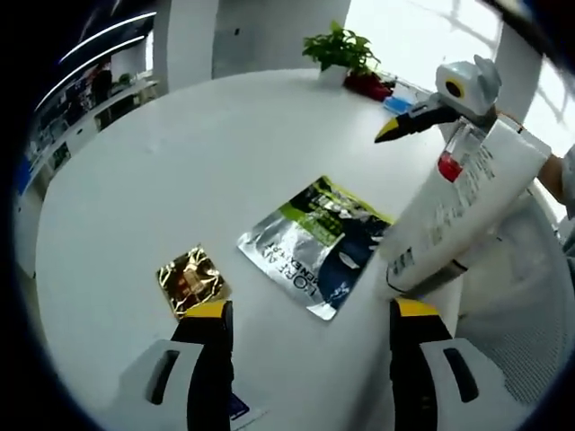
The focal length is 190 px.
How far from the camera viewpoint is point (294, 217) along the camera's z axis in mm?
214

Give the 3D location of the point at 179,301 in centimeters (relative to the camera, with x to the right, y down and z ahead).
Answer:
(-11.7, 7.4, 13.6)

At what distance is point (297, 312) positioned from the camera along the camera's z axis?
0.153m

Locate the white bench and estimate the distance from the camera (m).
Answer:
(180, 153), 0.268 m

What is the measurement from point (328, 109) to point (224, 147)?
354 mm

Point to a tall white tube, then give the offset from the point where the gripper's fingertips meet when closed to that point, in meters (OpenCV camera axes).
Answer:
[458, 215], offset (0.087, -0.053, -0.044)

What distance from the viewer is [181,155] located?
0.263m

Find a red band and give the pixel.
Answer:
(449, 164)

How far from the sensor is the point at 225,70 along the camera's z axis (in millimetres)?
2060

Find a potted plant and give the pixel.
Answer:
(341, 54)

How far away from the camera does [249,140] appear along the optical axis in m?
0.311

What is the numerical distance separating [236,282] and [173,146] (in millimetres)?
299

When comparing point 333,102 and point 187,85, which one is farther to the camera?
point 187,85

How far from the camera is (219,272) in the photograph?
0.534 feet

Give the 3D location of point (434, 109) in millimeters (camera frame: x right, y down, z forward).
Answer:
(174, -152, 180)

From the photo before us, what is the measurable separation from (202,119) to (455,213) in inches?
19.43

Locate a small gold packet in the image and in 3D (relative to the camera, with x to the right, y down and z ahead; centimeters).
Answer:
(190,280), at (-10.9, 5.6, 15.0)

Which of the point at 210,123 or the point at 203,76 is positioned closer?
the point at 210,123

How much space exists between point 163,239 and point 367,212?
9.93 inches

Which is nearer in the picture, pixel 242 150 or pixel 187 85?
pixel 242 150

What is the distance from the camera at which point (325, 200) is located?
23.9 cm

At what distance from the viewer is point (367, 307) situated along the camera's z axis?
0.163 m
